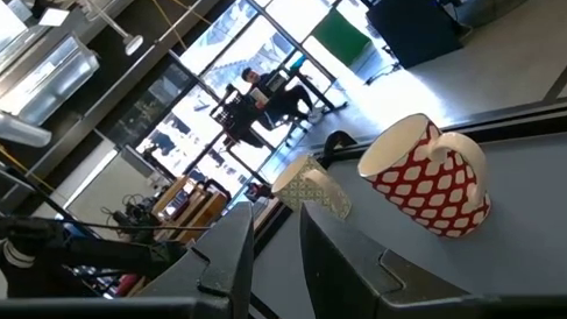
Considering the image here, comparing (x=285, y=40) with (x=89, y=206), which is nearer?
(x=89, y=206)

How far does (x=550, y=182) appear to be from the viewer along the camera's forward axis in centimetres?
35.1

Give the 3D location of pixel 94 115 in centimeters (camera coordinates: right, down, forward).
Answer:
(-198.9, -46.1, 382.7)

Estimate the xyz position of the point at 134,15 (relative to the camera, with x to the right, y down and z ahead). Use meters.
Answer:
(-1.577, -1.521, 3.872)

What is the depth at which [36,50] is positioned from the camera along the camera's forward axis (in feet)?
10.10

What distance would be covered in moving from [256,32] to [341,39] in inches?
37.28

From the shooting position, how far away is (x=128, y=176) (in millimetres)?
3784

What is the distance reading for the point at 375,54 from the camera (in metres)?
3.69

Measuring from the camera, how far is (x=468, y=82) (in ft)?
8.23

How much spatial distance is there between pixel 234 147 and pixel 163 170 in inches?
32.92

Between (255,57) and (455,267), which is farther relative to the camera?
(255,57)

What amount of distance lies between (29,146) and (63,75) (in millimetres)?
866

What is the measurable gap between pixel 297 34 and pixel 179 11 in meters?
1.28

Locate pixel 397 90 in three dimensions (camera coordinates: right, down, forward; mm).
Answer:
(978, -600, 3382)

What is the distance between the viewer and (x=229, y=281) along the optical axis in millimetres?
62

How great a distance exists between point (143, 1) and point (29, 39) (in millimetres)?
1309

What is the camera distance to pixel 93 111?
12.541ft

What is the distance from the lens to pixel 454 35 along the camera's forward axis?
2.88 m

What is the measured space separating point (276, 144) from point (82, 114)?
6.815 feet

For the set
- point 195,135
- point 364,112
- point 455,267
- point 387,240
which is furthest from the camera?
point 195,135

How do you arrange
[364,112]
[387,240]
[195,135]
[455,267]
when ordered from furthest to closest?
[195,135] → [364,112] → [387,240] → [455,267]

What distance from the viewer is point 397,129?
0.39m

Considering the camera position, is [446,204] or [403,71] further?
[403,71]
